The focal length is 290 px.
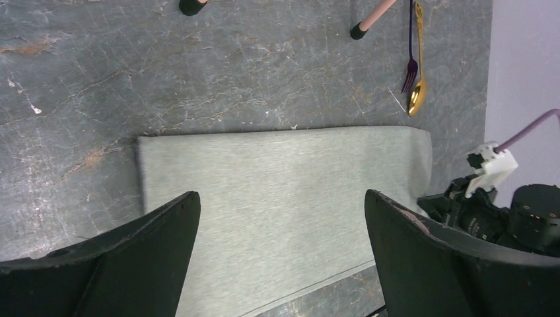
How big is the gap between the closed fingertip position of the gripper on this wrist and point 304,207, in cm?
26.8

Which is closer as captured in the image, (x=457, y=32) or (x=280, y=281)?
(x=280, y=281)

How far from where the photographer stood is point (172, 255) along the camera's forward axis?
0.11 m

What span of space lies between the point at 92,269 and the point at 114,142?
242 millimetres

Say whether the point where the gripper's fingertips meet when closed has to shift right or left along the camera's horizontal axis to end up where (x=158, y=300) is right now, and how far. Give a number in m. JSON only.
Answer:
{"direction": "left", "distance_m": 0.042}

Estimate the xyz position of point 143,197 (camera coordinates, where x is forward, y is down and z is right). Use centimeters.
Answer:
(29.1, 3.9, -14.4)

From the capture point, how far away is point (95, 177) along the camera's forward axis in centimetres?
26.6

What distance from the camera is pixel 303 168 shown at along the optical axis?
404mm

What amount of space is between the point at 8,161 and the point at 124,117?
0.306 feet

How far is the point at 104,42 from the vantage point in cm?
25.9

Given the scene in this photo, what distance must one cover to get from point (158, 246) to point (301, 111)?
0.32 meters

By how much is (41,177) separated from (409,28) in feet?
1.85

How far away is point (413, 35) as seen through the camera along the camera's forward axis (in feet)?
1.69

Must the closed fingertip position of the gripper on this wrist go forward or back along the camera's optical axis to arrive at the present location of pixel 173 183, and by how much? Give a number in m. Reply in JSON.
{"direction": "forward", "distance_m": 0.157}

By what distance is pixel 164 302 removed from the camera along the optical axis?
0.339 ft

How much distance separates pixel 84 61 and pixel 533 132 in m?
0.88

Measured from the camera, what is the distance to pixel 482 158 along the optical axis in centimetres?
38.1

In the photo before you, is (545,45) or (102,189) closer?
(102,189)

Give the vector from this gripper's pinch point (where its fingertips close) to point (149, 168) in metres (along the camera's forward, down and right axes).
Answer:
(0.142, -0.010, -0.137)

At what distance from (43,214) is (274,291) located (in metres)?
0.28

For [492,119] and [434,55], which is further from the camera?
[492,119]

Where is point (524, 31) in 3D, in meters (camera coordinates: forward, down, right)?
(0.665, -0.301, 0.563)

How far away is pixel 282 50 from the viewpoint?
0.37 meters

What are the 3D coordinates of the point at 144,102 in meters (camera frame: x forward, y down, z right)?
(0.283, -0.057, -0.140)

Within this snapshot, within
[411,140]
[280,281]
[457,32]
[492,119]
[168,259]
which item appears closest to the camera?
[168,259]

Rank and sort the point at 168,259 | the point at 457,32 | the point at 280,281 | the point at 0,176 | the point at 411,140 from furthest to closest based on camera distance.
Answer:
the point at 457,32 > the point at 411,140 > the point at 280,281 > the point at 0,176 > the point at 168,259

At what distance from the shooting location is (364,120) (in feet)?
1.52
